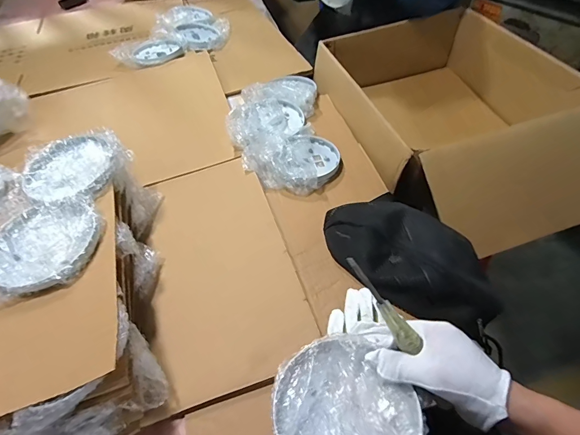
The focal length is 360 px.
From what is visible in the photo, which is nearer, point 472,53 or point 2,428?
point 2,428

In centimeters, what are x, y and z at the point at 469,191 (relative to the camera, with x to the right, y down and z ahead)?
(36.1, -5.1, 72.7)

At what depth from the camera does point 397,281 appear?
507 mm

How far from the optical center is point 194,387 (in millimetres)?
456

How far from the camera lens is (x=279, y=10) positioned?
1.733 m

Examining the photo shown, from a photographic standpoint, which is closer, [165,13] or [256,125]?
[256,125]

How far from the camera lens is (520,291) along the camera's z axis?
1.200 metres

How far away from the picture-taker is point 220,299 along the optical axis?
534mm

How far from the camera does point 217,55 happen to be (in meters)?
0.997

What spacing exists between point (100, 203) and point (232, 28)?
0.852m

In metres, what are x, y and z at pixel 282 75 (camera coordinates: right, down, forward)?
(-0.021, -0.365, 0.920)

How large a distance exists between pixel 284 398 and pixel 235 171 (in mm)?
444

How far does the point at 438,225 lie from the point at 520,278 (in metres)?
0.870

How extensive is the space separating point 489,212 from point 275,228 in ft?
1.444

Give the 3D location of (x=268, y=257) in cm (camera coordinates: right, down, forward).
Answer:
(-3.4, 6.4, 56.6)

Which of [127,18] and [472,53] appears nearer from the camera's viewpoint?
[472,53]

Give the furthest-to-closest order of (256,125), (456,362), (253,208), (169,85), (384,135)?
1. (169,85)
2. (256,125)
3. (384,135)
4. (253,208)
5. (456,362)

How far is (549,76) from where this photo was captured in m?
0.799

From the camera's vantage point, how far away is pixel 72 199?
1.606 ft

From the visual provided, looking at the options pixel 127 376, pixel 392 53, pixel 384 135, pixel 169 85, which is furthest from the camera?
pixel 392 53

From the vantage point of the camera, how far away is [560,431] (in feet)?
0.999

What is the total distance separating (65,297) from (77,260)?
47mm

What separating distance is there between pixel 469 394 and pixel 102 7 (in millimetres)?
1488
